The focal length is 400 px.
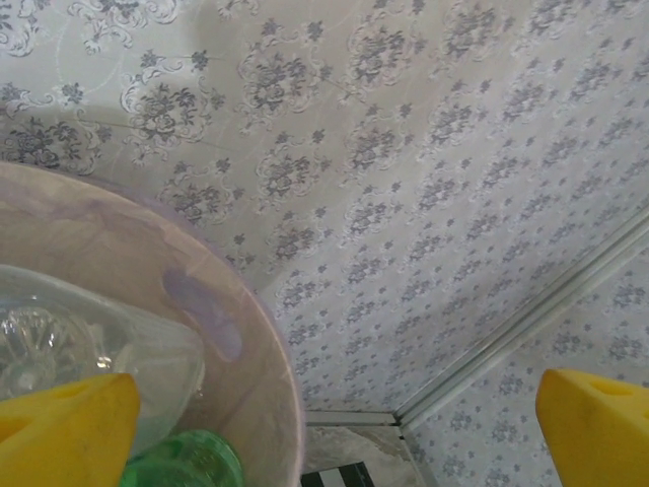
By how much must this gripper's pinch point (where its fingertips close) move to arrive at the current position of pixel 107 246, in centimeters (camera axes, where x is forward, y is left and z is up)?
(20.1, 16.6, 3.4)

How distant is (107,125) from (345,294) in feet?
1.107

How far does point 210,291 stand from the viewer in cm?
30.6

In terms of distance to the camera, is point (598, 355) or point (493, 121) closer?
point (493, 121)

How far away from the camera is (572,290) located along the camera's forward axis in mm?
714

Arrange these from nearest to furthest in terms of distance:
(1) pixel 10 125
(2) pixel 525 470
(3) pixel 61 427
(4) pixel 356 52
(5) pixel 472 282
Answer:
(3) pixel 61 427 → (1) pixel 10 125 → (4) pixel 356 52 → (5) pixel 472 282 → (2) pixel 525 470

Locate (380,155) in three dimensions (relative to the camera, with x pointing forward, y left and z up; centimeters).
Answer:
(39.3, -5.1, 8.7)

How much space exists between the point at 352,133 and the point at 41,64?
9.21 inches

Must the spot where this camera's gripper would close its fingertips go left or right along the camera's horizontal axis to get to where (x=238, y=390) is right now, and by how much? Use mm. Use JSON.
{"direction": "left", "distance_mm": 67}

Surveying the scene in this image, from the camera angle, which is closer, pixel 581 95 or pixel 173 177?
pixel 173 177

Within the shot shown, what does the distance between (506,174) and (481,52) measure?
0.170 m

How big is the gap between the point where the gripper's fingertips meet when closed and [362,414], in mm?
764

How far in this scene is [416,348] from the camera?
709 mm

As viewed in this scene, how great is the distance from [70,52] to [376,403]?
0.763 metres

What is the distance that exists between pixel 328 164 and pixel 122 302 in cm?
21.4

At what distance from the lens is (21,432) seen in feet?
0.212

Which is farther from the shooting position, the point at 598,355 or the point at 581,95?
the point at 598,355

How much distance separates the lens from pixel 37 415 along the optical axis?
0.070 m

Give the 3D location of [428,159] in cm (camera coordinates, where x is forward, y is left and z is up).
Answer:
(42.1, -10.5, 8.9)

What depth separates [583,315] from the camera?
70.2 centimetres

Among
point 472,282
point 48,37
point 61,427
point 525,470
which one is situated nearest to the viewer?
point 61,427

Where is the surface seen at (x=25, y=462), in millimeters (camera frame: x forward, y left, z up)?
(62, 48, -34)

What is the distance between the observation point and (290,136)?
344 millimetres

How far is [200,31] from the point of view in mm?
267

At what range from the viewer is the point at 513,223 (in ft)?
1.827

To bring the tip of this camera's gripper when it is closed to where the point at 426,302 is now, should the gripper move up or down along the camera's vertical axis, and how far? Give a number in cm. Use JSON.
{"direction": "down", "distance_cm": 5.6}

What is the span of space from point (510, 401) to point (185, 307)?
677 millimetres
